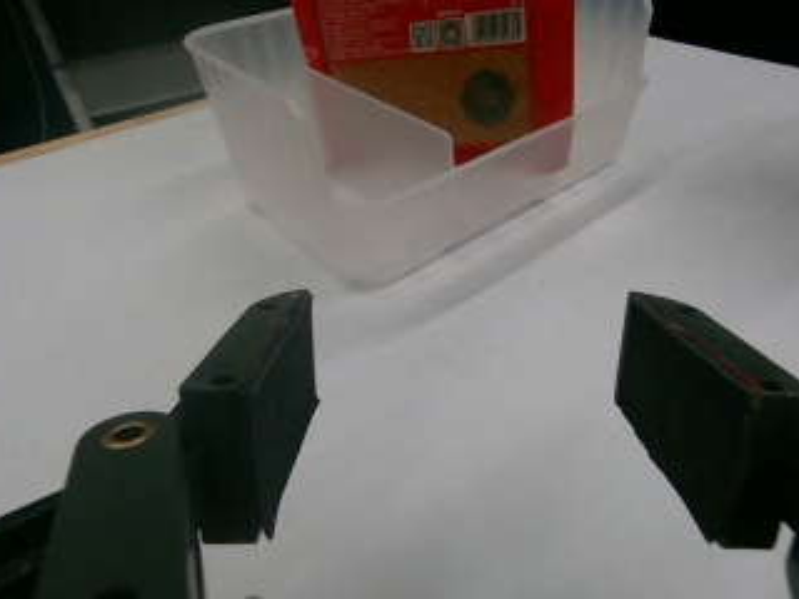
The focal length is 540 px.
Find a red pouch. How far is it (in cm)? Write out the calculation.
Pixel: (463, 61)
Edge pixels: (340, 82), (573, 82)
Size in pixels = 573 - 340 = 233 px
Physical size ≈ 12.5 cm
Depth = focal length · physical size / size in pixels = 540 · 12.5 / 233 = 29.0 cm
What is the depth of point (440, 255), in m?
0.27
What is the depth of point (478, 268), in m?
0.27
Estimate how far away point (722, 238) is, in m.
0.29
